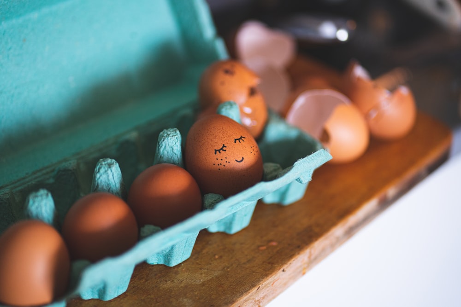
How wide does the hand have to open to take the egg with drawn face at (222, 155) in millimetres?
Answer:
Approximately 43 mm
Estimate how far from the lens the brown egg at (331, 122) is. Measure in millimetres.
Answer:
Approximately 378 mm
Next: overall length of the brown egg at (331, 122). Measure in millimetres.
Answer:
Approximately 54 mm
